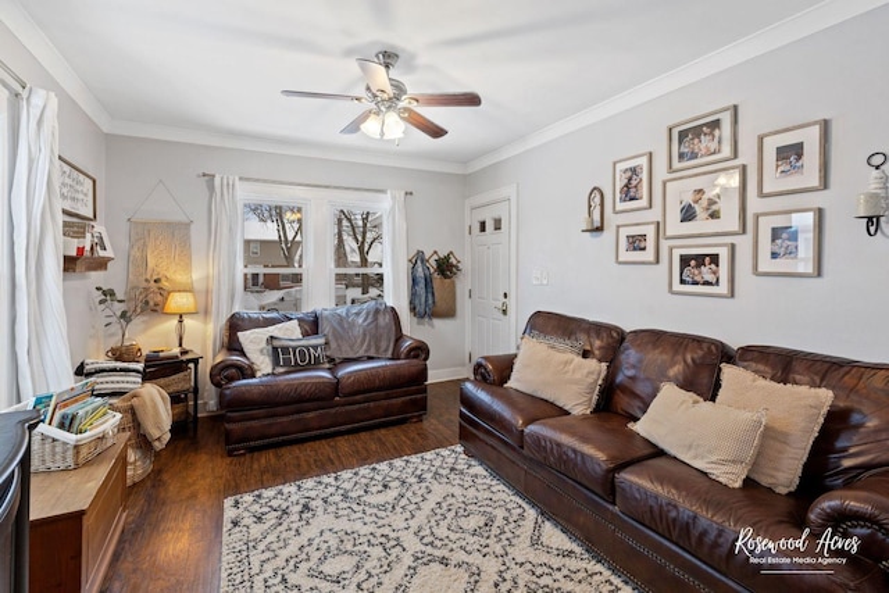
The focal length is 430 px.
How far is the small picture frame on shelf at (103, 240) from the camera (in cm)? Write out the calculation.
Edge pixels: (95, 223), (105, 257)
Actual size ≈ 28.0 cm
Size in pixels = √((105 - 95)² + (257 - 223)²) = 35 px
Depth = focal length · actual size / size in pixels = 430 · 28.0 / 35 = 344.0 cm
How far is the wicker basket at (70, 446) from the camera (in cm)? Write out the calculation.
Edge pixels: (30, 450), (116, 435)
Actual size ≈ 36.7 cm
Size in pixels = √((116 - 30)² + (450 - 435)²) = 87 px
Depth = focal length · actual size / size in pixels = 430 · 36.7 / 87 = 181.4 cm
